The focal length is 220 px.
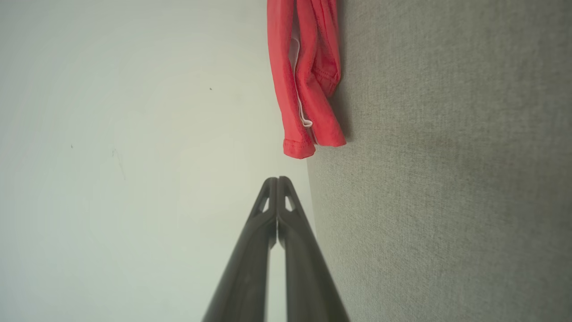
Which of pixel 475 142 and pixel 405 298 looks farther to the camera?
pixel 405 298

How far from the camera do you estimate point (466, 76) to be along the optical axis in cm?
9.4

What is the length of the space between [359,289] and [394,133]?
17.3 centimetres

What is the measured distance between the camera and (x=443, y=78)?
0.346ft

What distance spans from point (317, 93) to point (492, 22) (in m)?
0.118

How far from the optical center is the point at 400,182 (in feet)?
0.487

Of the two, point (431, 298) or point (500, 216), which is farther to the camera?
point (431, 298)

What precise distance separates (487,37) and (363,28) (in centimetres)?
10.4

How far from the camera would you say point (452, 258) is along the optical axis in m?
0.112

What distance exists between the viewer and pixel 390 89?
0.146 metres

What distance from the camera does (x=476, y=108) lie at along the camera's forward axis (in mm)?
92

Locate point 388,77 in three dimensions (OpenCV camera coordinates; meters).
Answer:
(0.070, -0.055, 0.147)

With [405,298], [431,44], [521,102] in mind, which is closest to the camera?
[521,102]

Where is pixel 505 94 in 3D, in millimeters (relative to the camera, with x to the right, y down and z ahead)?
(85, -25, 80)

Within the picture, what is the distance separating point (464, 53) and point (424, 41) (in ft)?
0.087

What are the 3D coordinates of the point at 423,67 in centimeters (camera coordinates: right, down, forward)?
(7.5, -5.0, 11.7)

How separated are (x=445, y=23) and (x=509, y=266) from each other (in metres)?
0.110

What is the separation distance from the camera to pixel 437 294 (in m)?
0.123

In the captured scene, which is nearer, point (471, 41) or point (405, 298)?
point (471, 41)

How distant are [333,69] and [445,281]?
161 millimetres

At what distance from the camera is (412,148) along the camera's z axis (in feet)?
0.435

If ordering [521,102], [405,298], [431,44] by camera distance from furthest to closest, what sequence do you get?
[405,298] > [431,44] > [521,102]

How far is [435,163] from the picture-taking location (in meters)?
0.118
